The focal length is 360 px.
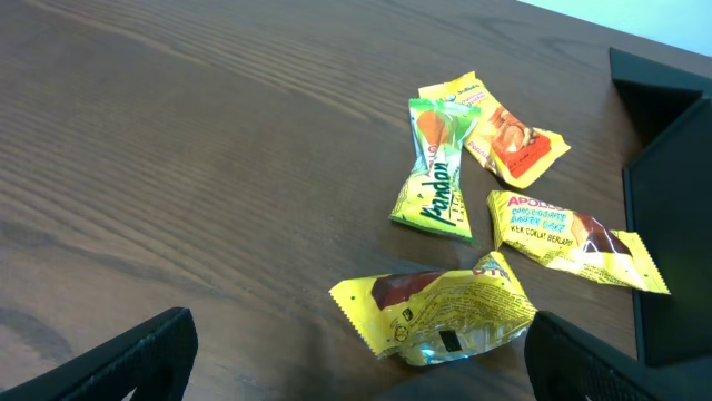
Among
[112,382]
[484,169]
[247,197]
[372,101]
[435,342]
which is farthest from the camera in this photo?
[372,101]

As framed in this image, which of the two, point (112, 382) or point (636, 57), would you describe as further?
point (636, 57)

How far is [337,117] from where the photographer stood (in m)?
0.310

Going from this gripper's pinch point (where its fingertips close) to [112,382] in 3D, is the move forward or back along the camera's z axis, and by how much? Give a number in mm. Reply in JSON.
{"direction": "back", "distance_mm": 30}

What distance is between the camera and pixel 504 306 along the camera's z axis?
18.5 centimetres

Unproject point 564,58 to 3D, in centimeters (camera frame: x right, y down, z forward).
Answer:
(24.5, -16.9, 42.7)

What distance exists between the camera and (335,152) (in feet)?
0.936

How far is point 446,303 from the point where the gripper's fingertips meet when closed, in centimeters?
10.0

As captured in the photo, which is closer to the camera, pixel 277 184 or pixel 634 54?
pixel 277 184

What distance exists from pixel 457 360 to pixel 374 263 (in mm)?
74

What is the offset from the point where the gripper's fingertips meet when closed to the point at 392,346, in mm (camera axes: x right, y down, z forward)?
(17, 37, 79)

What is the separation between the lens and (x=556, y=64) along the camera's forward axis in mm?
415

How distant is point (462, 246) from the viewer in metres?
0.248

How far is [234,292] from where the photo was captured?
20.9 cm

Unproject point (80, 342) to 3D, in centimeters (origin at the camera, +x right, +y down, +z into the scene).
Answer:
(-14.2, 7.3, 18.3)

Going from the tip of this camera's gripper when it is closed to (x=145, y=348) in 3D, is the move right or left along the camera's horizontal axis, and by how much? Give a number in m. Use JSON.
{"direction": "left", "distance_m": 0.043}

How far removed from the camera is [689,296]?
201mm

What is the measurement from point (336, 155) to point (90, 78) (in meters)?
0.219

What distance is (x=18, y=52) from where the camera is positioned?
1.010 feet

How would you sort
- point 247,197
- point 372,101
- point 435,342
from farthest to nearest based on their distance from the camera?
point 372,101
point 247,197
point 435,342

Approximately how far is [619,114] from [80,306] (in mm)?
478

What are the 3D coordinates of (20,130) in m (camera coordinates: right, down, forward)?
(-0.244, -0.050, 0.258)

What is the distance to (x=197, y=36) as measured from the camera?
1.170 feet

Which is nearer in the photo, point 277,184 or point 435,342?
point 435,342

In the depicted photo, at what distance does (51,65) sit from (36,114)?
2.47 inches

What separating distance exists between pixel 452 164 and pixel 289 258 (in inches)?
5.12

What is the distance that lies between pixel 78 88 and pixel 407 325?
316mm
